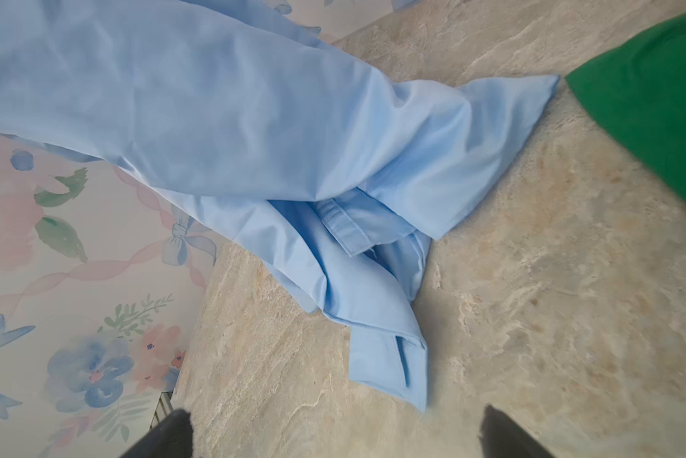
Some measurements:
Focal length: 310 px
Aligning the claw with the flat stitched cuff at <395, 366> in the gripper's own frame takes 0.053 m to the right and 0.120 m down.
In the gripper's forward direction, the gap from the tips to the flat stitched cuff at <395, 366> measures 0.137 m.
